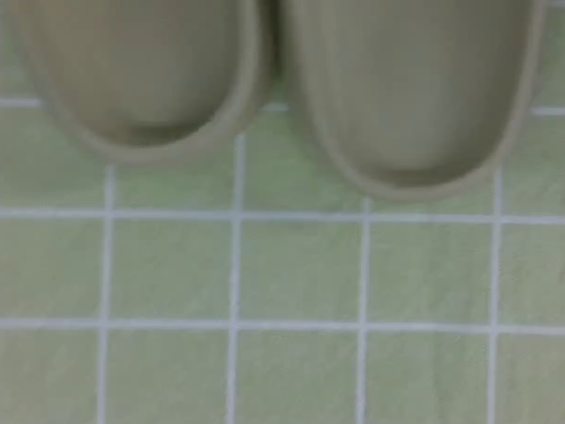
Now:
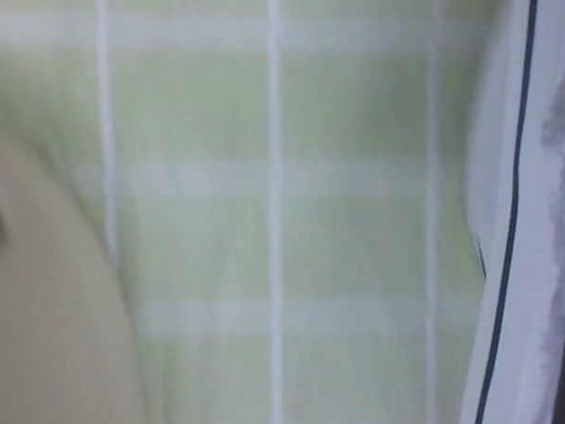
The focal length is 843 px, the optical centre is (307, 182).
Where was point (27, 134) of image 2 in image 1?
out of view
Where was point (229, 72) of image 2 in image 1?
out of view
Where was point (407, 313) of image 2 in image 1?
out of view
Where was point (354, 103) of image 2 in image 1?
out of view
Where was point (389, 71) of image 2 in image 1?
out of view
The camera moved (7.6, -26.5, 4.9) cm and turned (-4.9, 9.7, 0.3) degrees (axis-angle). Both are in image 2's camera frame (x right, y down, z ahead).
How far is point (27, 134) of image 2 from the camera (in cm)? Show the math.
In image 1: out of view, so can't triangulate
Depth by eye ~ 23.7 cm
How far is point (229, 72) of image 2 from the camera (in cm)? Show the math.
In image 1: out of view, so can't triangulate
Depth by eye ~ 24.3 cm
